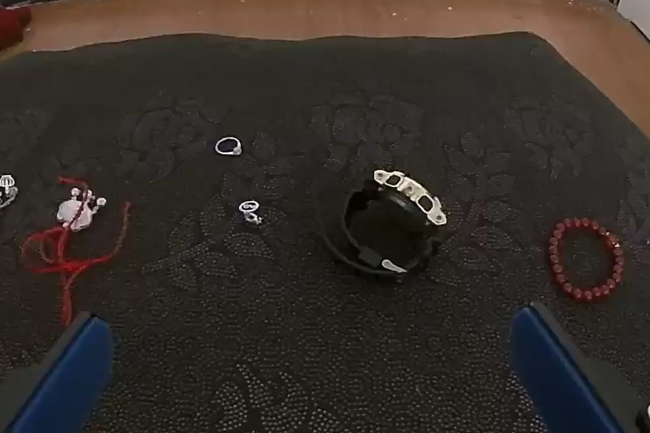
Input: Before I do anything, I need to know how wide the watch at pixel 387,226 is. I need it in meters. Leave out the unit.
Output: 0.063
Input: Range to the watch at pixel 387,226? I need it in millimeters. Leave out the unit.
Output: 293
